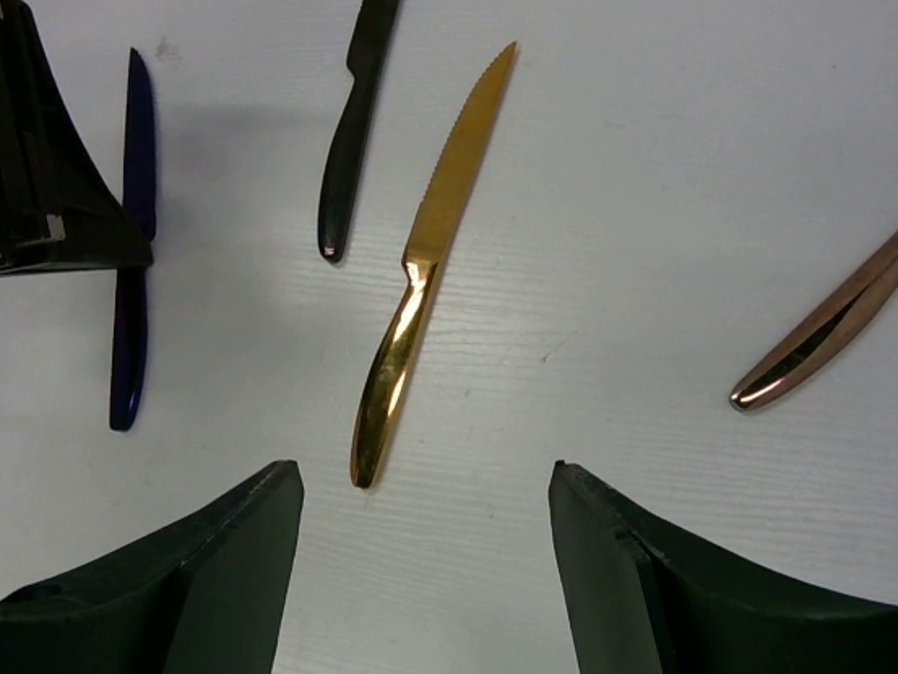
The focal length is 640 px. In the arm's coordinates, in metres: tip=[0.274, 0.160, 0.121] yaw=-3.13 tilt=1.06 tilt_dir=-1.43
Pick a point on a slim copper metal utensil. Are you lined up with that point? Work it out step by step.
Slim copper metal utensil: pixel (850, 307)
Where the gripper would land if it went straight down: (494, 491)
Gap right in the image ≈ 0.139 m
Gap up in the image ≈ 0.067 m
Image right, in the arm's axes = (cos(yaw), sin(yaw)) = (cos(-3.13), sin(-3.13)) = (-1.000, -0.012)
Image up, in the arm's axes = (-sin(yaw), cos(yaw)) = (0.012, -1.000)
Move = gap right · image right + gap up · image up = 0.139 · (-1.000, -0.012) + 0.067 · (0.012, -1.000) = (-0.138, -0.069) m
Goal = tip + move = (0.274, 0.160) + (-0.138, -0.069) = (0.136, 0.091) m
Distance to move = √((-0.138)² + (-0.069)²) = 0.154 m
Lined up (within 0.02 m)? 0.154 ≥ 0.02, so no
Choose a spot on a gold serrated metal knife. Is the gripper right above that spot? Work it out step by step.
Gold serrated metal knife: pixel (418, 276)
Where the gripper would land if it went straight down: (494, 491)
Gap right in the image ≈ -0.032 m
Gap up in the image ≈ 0.095 m
Image right, in the arm's axes = (cos(yaw), sin(yaw)) = (cos(-3.13), sin(-3.13)) = (-1.000, -0.012)
Image up, in the arm's axes = (-sin(yaw), cos(yaw)) = (0.012, -1.000)
Move = gap right · image right + gap up · image up = -0.032 · (-1.000, -0.012) + 0.095 · (0.012, -1.000) = (0.033, -0.095) m
Goal = tip + move = (0.274, 0.160) + (0.033, -0.095) = (0.307, 0.065) m
Distance to move = √(0.033² + (-0.095)²) = 0.101 m
Lined up (within 0.02 m)? 0.101 ≥ 0.02, so no
